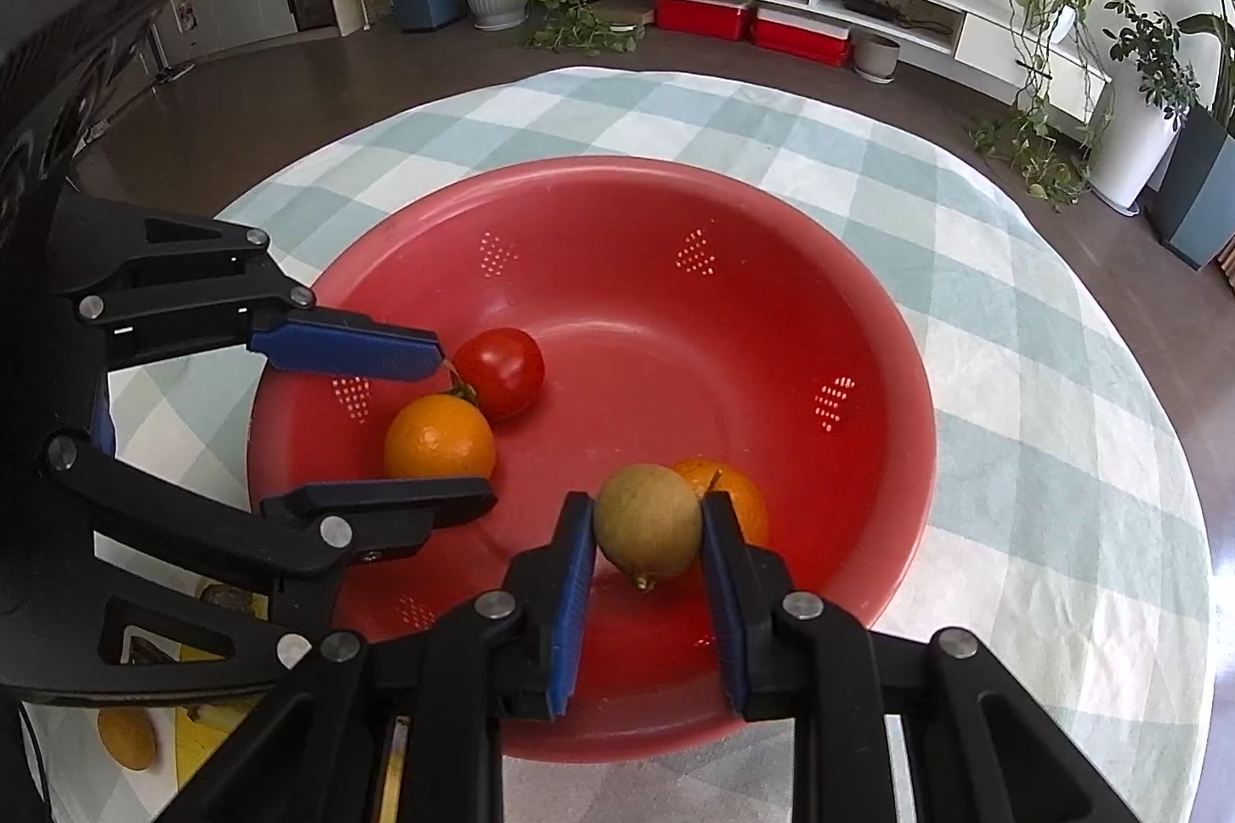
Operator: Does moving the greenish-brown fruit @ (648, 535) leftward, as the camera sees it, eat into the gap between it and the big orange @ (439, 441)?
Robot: Yes.
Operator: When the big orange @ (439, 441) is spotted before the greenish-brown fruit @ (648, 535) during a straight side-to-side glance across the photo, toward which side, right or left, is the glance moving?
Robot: Right.
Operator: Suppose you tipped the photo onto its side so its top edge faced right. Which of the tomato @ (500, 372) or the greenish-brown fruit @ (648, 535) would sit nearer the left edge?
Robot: The greenish-brown fruit.
